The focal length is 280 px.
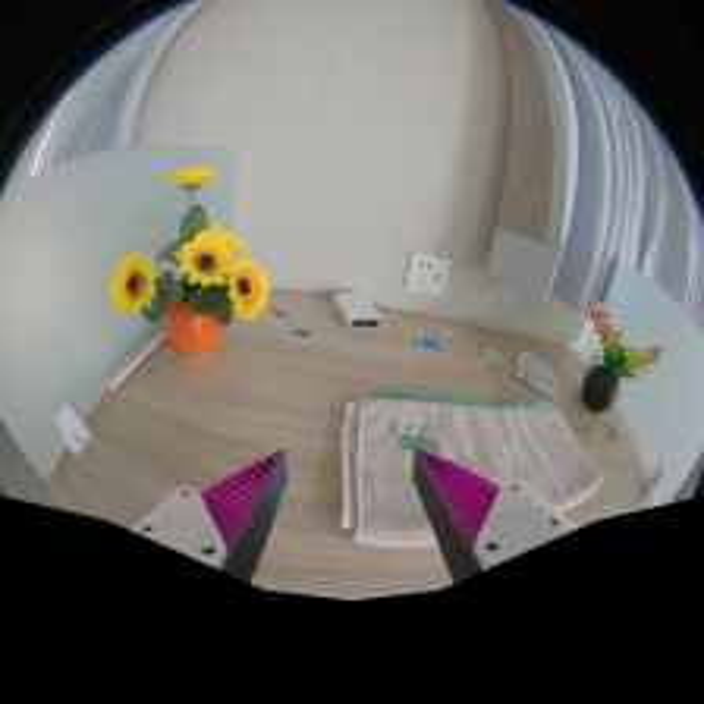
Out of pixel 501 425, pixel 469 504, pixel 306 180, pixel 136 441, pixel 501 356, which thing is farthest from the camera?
pixel 501 356

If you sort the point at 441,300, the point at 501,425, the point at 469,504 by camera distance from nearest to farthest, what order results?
the point at 469,504 < the point at 501,425 < the point at 441,300

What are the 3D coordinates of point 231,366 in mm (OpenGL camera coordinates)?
(-178, -22, -377)

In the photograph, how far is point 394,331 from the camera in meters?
0.53

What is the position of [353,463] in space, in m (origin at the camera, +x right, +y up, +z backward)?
(0.001, -0.116, -0.267)

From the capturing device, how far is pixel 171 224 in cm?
33.5

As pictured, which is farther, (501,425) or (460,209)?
(460,209)

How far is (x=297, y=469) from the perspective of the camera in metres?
0.26

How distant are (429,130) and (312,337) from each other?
0.47 m

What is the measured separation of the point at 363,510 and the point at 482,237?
550mm

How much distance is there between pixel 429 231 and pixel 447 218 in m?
0.05

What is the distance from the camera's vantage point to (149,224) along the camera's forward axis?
28.2 centimetres

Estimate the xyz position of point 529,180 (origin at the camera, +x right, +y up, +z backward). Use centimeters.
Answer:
(31.8, 30.6, -33.9)

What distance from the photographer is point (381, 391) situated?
38.4 cm

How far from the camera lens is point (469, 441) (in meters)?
0.30

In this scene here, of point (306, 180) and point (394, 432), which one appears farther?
point (306, 180)

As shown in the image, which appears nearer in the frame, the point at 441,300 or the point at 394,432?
the point at 394,432

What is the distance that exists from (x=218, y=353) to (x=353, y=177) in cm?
41.3

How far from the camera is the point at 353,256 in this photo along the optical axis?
55.9 cm

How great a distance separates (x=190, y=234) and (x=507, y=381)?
21.86 inches

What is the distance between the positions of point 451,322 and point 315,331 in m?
0.32

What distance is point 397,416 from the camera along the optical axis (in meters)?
0.32

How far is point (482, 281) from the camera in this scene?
55.8cm
